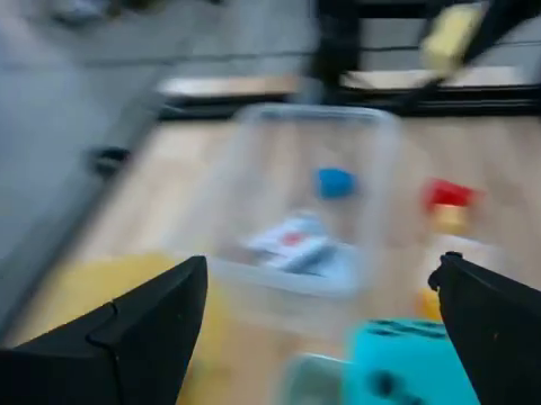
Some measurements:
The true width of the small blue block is six centimetres.
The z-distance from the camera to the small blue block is fifty-three centimetres.
